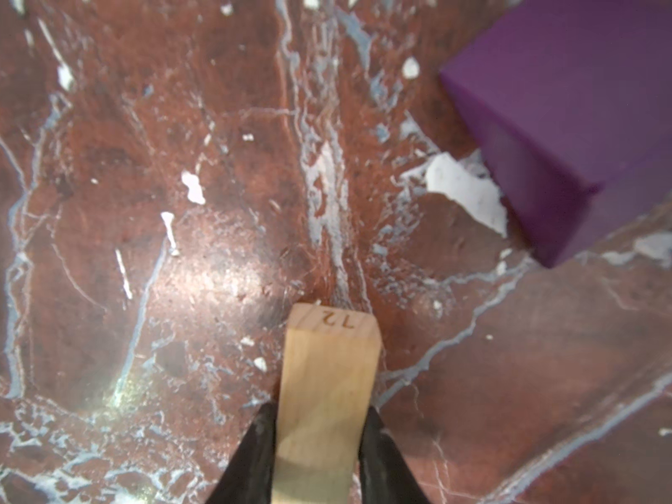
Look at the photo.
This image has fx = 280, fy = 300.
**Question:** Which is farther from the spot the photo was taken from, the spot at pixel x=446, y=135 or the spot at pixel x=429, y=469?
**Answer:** It's the spot at pixel x=429, y=469.

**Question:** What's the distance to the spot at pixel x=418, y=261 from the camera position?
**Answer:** Roughly 8.3 cm from the viewpoint.

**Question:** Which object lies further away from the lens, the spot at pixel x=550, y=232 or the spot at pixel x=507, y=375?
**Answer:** The spot at pixel x=507, y=375, it's more distant.

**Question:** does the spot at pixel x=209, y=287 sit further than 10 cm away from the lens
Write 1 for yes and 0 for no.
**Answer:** 0

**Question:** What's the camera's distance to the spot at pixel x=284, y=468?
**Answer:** 8.5 cm, roughly.

